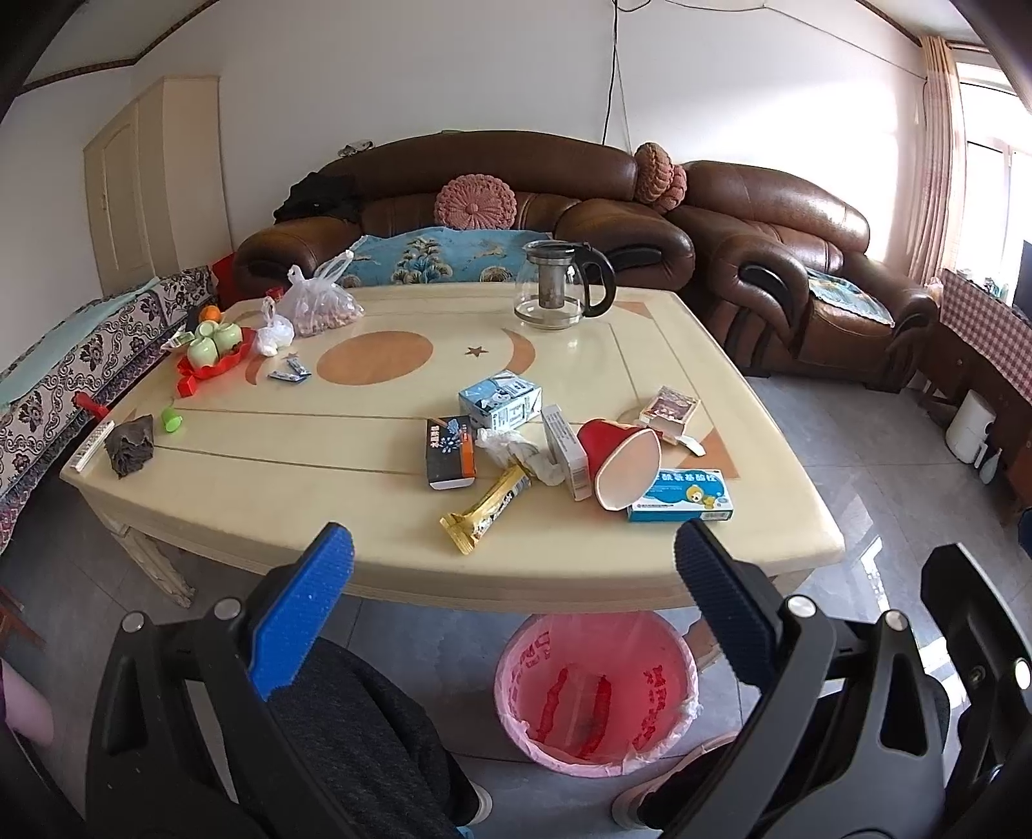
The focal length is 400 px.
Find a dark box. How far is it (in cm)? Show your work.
Position in the image: (450, 452)
Edge pixels: (425, 455), (473, 451)
Apparent span = √((473 - 425)² + (455 - 451)²) = 48 px
Physical span ≈ 5.2 cm
Distance from the camera = focal length × physical span / apparent span = 400 × 5.2 / 48 = 43.3 cm
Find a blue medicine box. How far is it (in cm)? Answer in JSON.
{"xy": [682, 495], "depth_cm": 37.0}
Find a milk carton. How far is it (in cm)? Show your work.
Position in the image: (498, 401)
Edge pixels: (471, 417), (537, 385)
Apparent span = √((537 - 471)² + (417 - 385)²) = 73 px
Physical span ≈ 9.1 cm
Distance from the camera = focal length × physical span / apparent span = 400 × 9.1 / 73 = 49.9 cm
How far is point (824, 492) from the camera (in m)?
0.958
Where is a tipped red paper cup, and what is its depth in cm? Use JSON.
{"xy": [618, 463], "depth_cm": 35.0}
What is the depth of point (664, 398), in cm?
51.0
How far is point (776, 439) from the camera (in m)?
0.471
